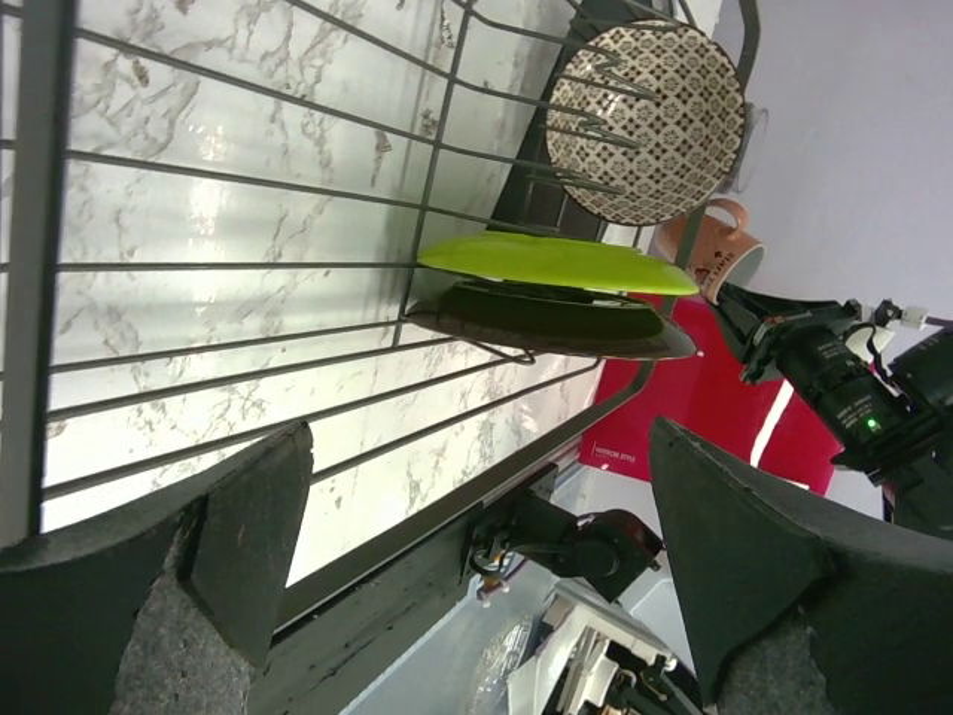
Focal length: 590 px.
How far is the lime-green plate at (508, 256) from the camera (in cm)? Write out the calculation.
Physical size ≈ 12.6 cm
Edge pixels: (430, 248), (686, 275)
Size in the image = √((686 - 430)² + (275 - 248)²) = 257 px
Depth = focal length × physical size / size in the image = 590 × 12.6 / 257 = 28.9 cm
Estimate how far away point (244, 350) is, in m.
0.254
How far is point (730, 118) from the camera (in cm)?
33.5
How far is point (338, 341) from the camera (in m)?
0.304
